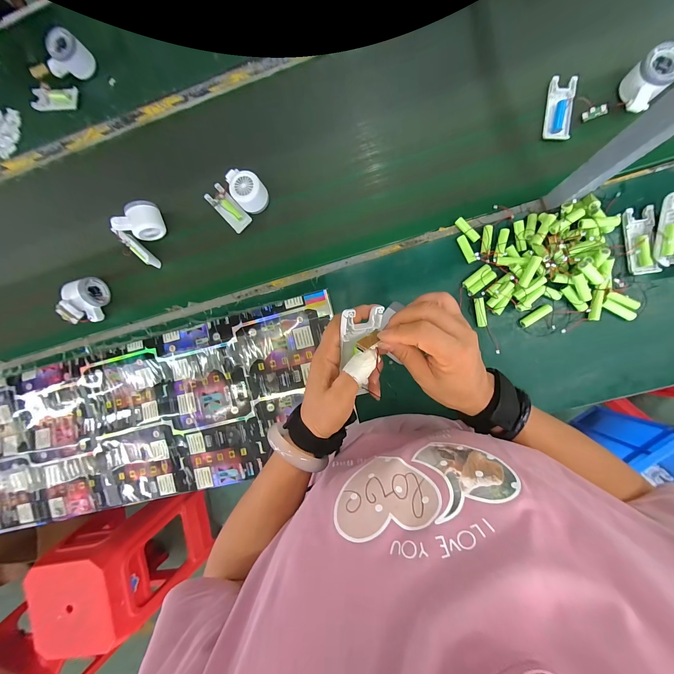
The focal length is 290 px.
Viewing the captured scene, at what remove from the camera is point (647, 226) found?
46.4cm

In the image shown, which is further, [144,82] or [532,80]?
[144,82]

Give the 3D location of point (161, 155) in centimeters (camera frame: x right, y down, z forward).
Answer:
(-39.9, -41.3, 65.0)

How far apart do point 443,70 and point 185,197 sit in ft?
1.769

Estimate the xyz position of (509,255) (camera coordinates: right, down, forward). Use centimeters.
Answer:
(28.8, -13.6, 47.9)

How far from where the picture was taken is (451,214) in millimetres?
557

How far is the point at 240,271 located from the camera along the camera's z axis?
621 mm

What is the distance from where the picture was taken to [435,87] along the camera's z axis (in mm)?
515

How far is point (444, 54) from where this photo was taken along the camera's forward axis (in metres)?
0.515

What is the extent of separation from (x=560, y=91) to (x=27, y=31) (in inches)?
44.10

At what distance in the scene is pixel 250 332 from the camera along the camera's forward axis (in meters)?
0.552

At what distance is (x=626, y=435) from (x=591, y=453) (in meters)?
0.496

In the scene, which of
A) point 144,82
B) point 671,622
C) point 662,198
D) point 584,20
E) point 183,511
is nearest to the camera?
point 671,622

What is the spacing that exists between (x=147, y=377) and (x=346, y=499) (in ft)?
1.756

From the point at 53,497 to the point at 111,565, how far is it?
0.450m

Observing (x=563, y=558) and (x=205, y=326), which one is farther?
(x=205, y=326)

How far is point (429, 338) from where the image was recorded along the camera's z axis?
9.09 inches

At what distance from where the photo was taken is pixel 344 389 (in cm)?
24.8

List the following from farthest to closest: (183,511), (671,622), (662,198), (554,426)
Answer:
(183,511) > (662,198) > (554,426) > (671,622)

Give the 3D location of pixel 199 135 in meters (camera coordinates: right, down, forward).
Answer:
(-0.300, -0.439, 0.624)

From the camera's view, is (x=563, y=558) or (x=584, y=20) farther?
(x=584, y=20)

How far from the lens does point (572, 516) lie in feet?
0.582

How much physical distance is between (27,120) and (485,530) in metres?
1.089
